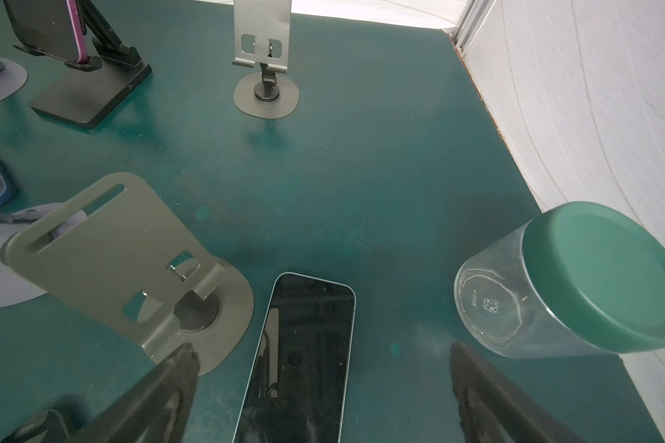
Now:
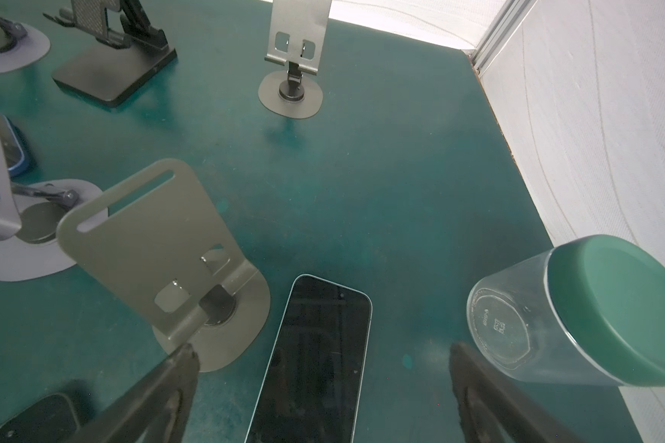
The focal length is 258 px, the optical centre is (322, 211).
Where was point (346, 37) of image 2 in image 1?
[320, 30]
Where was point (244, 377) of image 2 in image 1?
[230, 379]
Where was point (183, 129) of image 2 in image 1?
[160, 142]
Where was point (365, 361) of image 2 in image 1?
[351, 352]
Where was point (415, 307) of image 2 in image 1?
[401, 294]
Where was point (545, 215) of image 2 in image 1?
[539, 188]
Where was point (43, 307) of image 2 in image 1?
[32, 328]
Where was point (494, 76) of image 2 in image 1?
[477, 52]
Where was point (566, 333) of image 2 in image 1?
[545, 306]
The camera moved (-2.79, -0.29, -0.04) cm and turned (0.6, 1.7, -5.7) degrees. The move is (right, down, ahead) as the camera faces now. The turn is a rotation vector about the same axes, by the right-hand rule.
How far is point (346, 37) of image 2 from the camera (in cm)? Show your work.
Match in image 1: (320, 30)
Lens distortion: small, but non-square pixels can throw off triangulation
Depth by eye ≈ 44.1 cm
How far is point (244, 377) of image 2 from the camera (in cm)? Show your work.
Match in image 1: (230, 379)
Lens distortion: small, but non-square pixels can throw off triangulation
Depth by eye ≈ 18.8 cm
